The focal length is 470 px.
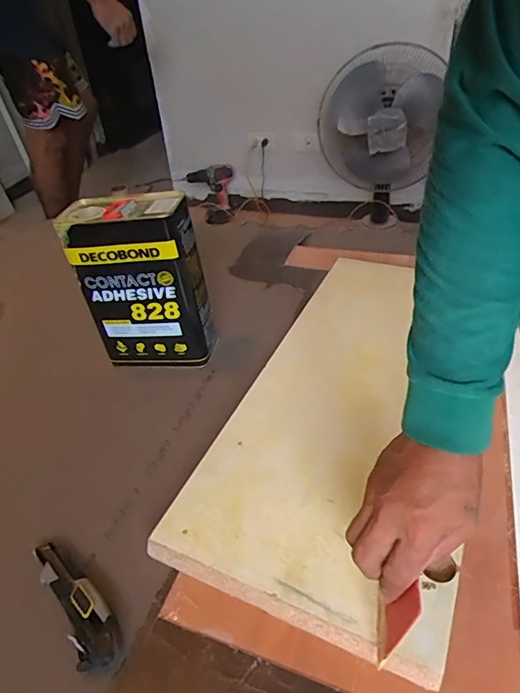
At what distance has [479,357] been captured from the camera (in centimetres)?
35.2

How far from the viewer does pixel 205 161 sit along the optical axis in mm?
1721

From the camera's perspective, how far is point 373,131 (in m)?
1.335

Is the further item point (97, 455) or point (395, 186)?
point (395, 186)

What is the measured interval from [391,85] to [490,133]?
1270 mm

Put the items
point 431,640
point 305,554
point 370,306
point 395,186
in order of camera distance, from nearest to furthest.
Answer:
point 431,640 → point 305,554 → point 370,306 → point 395,186

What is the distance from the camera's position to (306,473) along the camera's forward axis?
0.547 m

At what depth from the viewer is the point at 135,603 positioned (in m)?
0.462

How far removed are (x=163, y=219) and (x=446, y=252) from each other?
366mm

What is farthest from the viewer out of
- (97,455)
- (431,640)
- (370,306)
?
(370,306)

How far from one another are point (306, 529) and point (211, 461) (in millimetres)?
139

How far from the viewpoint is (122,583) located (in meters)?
0.477

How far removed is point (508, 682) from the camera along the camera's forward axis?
15.34 inches

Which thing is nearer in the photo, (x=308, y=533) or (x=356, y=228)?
(x=308, y=533)

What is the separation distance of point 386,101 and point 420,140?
0.515ft

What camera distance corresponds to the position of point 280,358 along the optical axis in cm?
69.9

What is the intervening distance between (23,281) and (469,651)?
3.079 feet

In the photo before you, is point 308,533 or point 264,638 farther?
point 308,533

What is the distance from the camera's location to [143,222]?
0.590 meters

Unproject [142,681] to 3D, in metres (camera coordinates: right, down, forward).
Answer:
(-0.101, 0.288, 0.407)

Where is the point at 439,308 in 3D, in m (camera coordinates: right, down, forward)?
(0.134, -0.028, 0.354)

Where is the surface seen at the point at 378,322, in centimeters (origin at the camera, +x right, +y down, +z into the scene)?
(18.7, -3.7, 74.6)

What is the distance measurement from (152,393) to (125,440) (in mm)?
84
